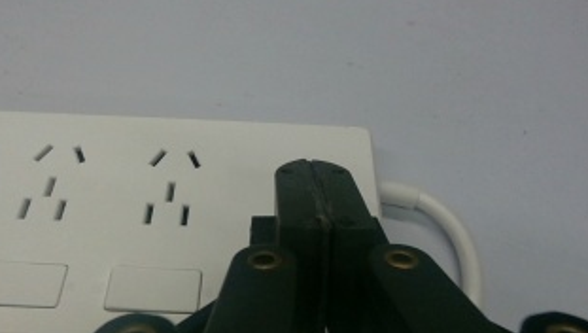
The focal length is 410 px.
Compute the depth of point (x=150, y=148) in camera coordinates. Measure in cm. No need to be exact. Point (x=150, y=148) sits about 16 centimeters away.
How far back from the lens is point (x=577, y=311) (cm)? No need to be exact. Approximately 17 centimeters.
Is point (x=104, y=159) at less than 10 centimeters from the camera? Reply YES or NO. NO
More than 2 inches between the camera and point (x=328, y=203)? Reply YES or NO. YES
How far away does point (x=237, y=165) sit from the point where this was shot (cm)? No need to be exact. About 16 centimeters from the camera.
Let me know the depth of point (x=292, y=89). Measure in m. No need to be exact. It's about 0.21 meters away.
